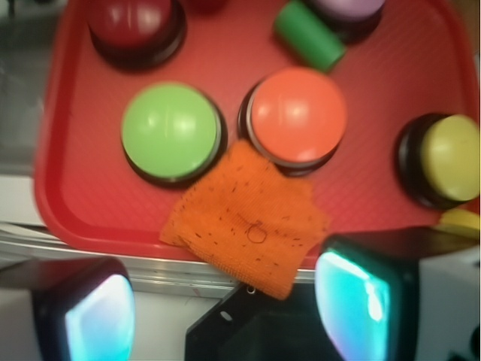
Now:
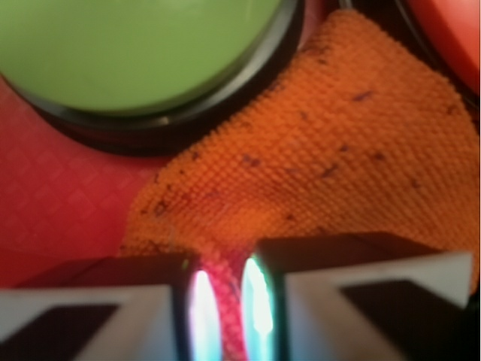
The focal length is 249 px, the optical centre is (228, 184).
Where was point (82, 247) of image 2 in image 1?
[150, 224]
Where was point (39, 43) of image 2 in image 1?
[148, 157]
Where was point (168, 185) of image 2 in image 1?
[186, 199]
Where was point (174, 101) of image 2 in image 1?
[186, 172]
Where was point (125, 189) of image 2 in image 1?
[167, 201]
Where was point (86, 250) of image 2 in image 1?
[152, 226]
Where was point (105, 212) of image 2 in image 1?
[160, 210]
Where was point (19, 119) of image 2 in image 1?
[125, 176]
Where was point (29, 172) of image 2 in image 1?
[129, 196]
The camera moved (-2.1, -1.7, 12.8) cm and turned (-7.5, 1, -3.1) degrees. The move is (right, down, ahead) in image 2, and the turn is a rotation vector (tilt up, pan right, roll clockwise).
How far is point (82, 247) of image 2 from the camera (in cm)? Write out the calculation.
In image 1: (150, 224)
Lens distortion: too large to triangulate
Depth: about 7.8 cm
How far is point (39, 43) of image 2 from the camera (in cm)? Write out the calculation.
In image 1: (148, 157)
Lens distortion: too large to triangulate
Depth: about 4.4 cm
